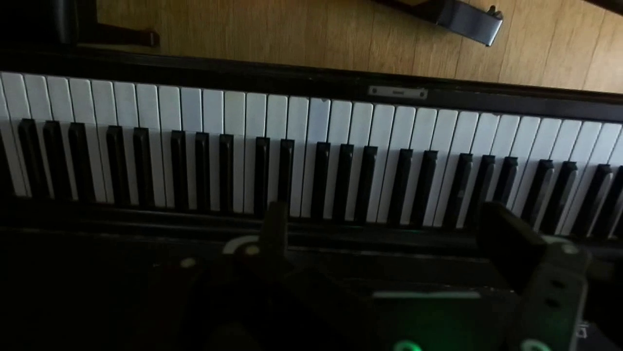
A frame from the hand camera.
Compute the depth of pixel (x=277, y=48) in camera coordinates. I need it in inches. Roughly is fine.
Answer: 44 in
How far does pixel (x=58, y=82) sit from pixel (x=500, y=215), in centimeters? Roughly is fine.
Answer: 44 cm
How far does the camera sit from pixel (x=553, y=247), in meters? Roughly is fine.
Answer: 0.12 m
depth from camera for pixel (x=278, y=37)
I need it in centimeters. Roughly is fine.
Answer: 110 cm
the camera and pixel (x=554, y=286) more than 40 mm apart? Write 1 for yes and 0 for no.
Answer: 1
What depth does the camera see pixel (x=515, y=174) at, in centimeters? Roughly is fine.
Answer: 42 cm
